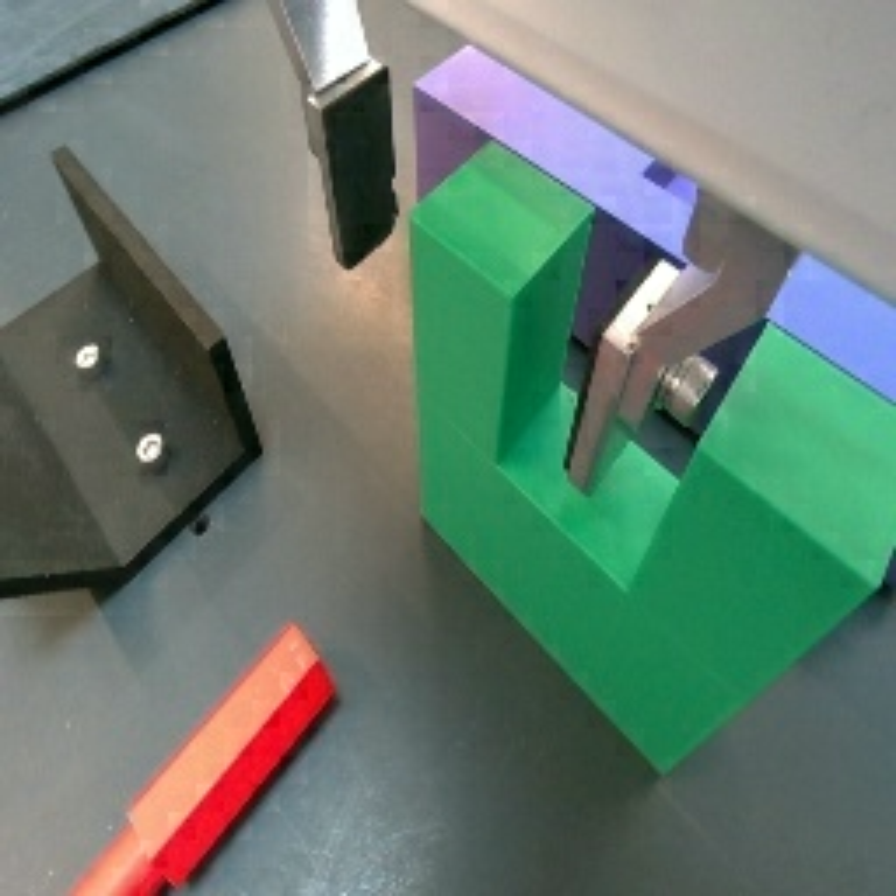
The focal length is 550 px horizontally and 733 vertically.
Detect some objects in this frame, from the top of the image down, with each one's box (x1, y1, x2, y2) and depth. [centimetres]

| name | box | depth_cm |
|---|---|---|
| purple block | [413, 49, 693, 343] | 22.6 |
| green U-shaped block | [413, 147, 896, 770] | 11.9 |
| black angled bracket | [0, 147, 262, 598] | 21.5 |
| purple block | [770, 256, 896, 402] | 17.1 |
| red plastic stick | [74, 626, 336, 896] | 14.5 |

